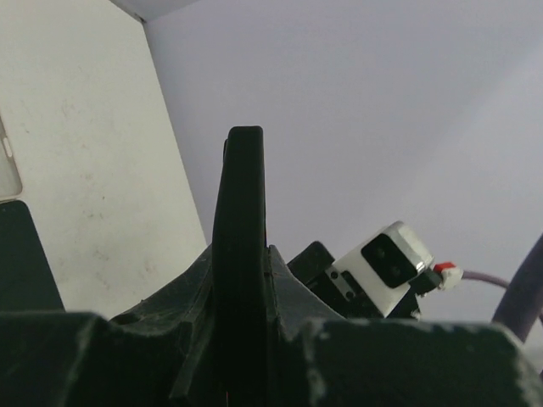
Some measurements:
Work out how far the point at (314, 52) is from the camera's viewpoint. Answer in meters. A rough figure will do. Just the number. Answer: 0.80
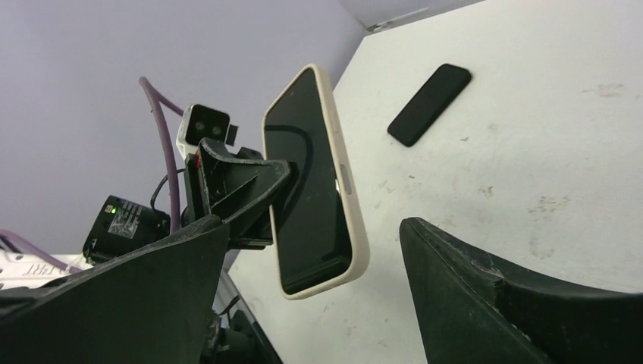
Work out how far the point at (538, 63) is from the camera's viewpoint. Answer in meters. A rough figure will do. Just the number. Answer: 0.43
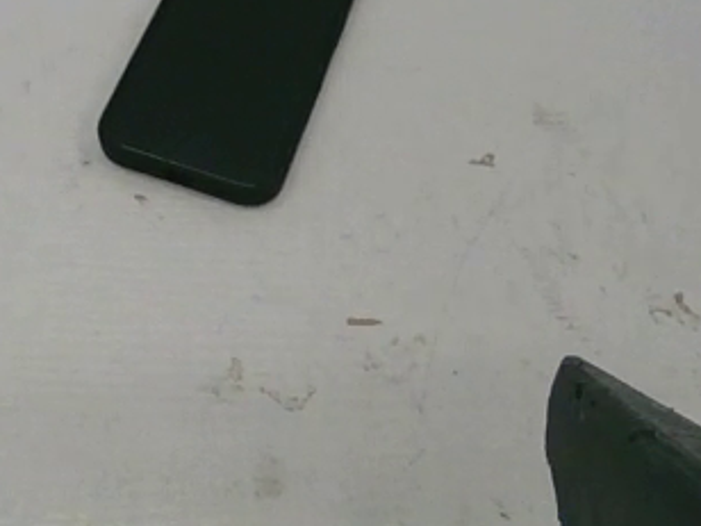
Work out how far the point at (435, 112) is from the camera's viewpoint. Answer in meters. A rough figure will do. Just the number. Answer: 0.42
